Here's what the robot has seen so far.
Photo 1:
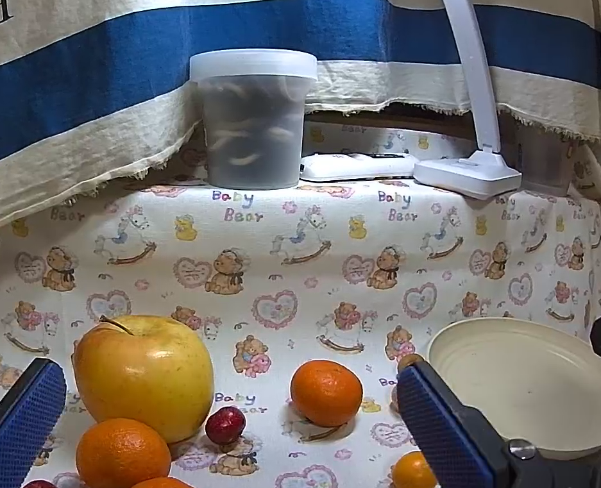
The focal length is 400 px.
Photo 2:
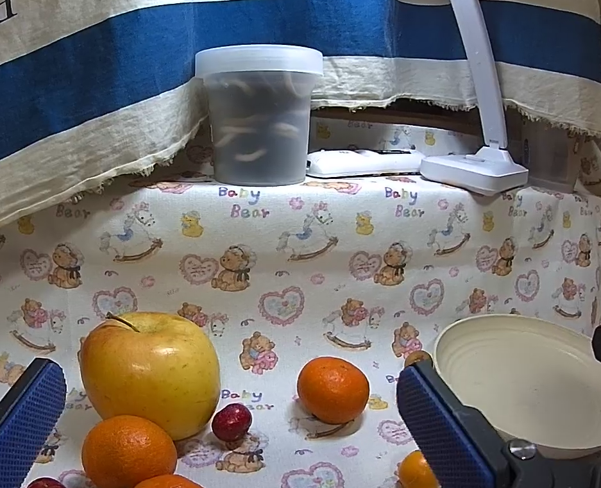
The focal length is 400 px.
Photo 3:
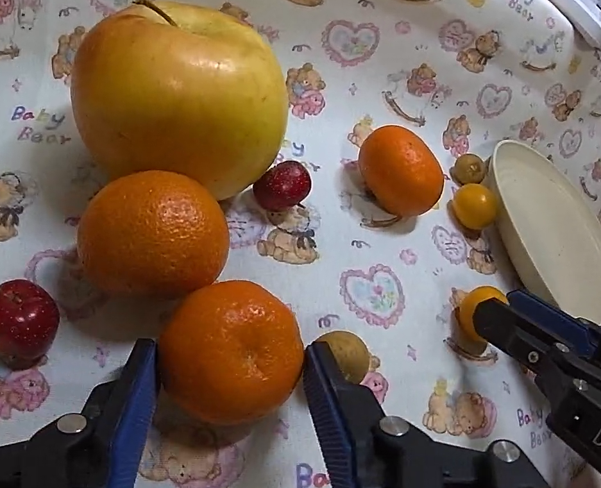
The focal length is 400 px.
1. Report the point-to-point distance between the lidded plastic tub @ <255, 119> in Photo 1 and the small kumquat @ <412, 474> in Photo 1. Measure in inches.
10.3 inches.
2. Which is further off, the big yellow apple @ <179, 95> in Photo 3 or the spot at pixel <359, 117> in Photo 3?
The spot at pixel <359, 117> in Photo 3.
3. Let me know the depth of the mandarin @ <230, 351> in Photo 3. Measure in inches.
4.0 inches.
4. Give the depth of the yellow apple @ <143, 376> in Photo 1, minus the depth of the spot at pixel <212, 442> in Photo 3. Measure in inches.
2.9 inches.
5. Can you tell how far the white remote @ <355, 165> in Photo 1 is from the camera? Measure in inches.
14.1 inches.
